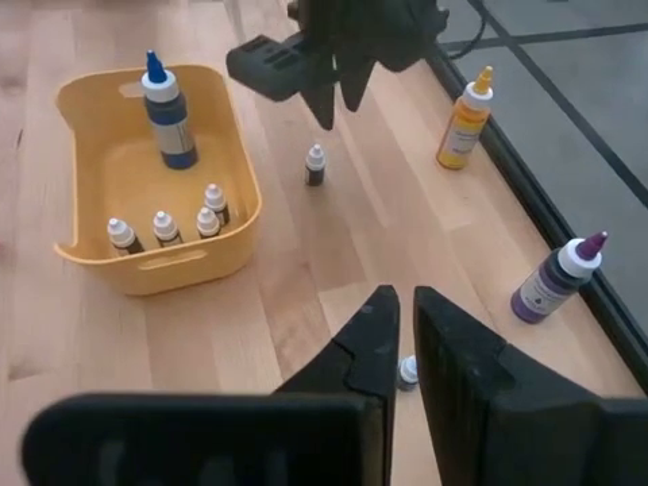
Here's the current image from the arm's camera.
Q: TCP to the orange squeeze bottle at (467, 123), side/vertical/depth components? (Unit: centimetres)
A: Right by 10 centimetres, then up by 1 centimetre, then forward by 36 centimetres
Q: Where in the image do you see the taller blue-capped bottle, and how far from the camera (in centimetres)?
A: (170, 114), 39 centimetres
